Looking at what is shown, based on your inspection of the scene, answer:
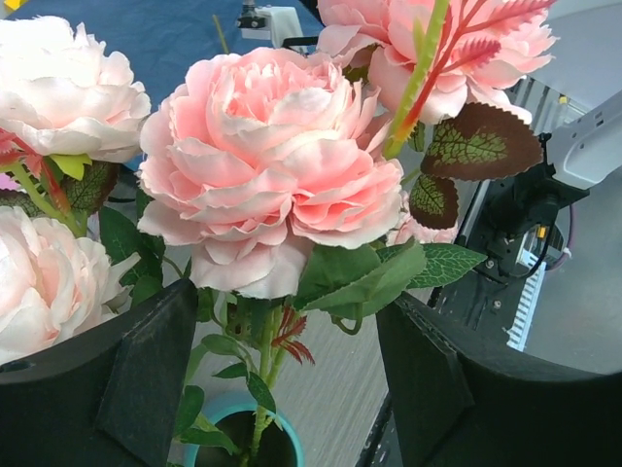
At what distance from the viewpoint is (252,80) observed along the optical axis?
10.4 cm

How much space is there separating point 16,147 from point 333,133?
0.271ft

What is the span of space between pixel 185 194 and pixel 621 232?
0.775 m

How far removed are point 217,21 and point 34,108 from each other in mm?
623

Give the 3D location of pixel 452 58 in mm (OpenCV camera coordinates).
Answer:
(35, -43, 106)

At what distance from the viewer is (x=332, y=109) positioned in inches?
3.89

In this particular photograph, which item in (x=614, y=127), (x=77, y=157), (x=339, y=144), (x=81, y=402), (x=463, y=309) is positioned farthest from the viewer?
(x=463, y=309)

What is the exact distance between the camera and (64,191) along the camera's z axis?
0.119m

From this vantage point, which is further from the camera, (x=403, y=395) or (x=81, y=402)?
(x=403, y=395)

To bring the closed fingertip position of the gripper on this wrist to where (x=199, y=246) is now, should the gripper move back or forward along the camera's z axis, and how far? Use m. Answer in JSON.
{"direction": "back", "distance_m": 0.039}

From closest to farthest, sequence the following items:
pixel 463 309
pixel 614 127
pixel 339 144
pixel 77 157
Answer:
1. pixel 339 144
2. pixel 77 157
3. pixel 614 127
4. pixel 463 309

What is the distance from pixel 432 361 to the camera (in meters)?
0.090

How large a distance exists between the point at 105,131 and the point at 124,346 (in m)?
0.066

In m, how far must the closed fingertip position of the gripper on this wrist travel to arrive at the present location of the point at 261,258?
0.047

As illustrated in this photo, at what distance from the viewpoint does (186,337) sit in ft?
0.432

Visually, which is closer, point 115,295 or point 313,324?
point 115,295

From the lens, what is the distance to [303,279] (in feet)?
0.349

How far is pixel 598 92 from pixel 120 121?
84.9cm

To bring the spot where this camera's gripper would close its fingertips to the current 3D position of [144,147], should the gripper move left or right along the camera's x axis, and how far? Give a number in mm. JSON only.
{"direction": "left", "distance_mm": 34}

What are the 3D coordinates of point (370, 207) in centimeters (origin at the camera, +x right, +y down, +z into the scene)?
(1.4, -0.6, 10.2)

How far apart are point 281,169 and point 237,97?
2.1 centimetres

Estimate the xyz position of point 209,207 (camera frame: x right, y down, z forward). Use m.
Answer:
(-0.024, -0.006, 0.096)

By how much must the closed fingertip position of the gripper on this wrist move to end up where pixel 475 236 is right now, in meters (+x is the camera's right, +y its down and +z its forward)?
(0.241, -0.014, 0.451)

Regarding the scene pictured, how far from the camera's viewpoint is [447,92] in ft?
0.353

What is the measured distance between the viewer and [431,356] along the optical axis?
91mm

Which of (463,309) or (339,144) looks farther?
(463,309)

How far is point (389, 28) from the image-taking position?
11.3 centimetres
